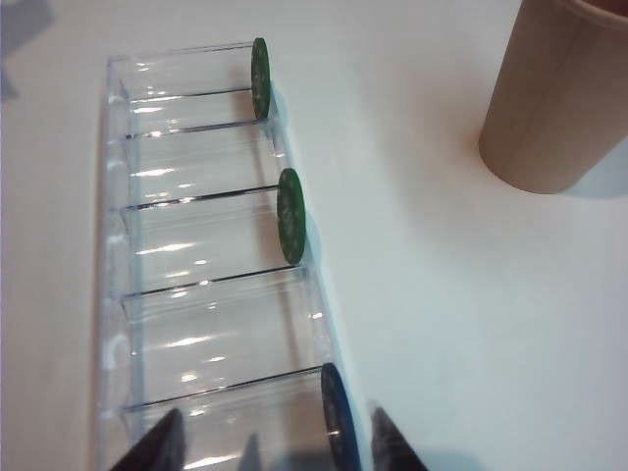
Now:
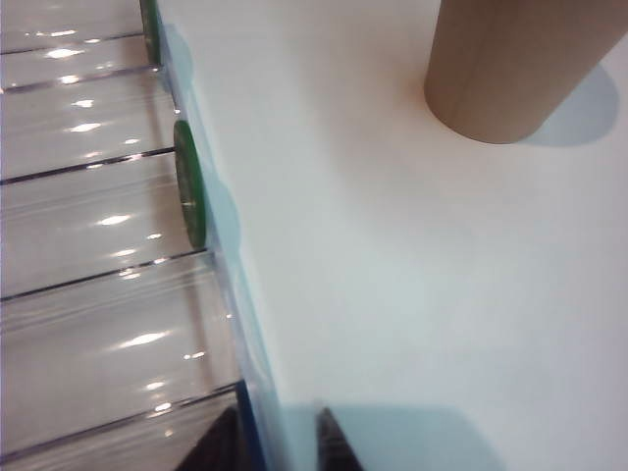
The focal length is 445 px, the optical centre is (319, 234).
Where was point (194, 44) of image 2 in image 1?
[290, 100]
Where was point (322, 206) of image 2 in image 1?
[387, 237]
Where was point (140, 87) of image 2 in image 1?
[248, 133]
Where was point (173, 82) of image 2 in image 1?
[277, 133]
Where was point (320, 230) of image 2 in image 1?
[385, 256]
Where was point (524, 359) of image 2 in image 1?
[548, 373]
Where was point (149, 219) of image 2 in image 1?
[253, 238]
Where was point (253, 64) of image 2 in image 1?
[336, 117]
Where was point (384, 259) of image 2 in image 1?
[436, 283]
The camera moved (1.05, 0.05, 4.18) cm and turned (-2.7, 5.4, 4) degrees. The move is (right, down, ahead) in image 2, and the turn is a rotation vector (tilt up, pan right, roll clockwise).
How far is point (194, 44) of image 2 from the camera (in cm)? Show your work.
Match in image 1: (290, 100)
Lens distortion: small
Corrected for the turn = (290, 100) rotated by (2.7, -5.4, -4) degrees = (236, 79)
Parallax in x = 236 - 194 = 42 px
Pixels from centre = 236 - 319 = -83 px
Depth = (focal length * move right - pixels from centre * move ahead) / parallax = (445 * 1.05 - (-83) * 4.18) / 42 = (467.25 - (-346.94)) / 42 = 814.19 / 42 = 19.4 cm
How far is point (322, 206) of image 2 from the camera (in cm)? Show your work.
Match in image 1: (387, 237)
Lens distortion: small
Corrected for the turn = (387, 237) rotated by (2.7, -5.4, -4) degrees = (344, 213)
Parallax in x = 344 - 322 = 22 px
Pixels from centre = 344 - 319 = 25 px
Depth = (focal length * move right - pixels from centre * move ahead) / parallax = (445 * 1.05 - 25 * 4.18) / 22 = (467.25 - 104.5) / 22 = 362.75 / 22 = 16.5 cm
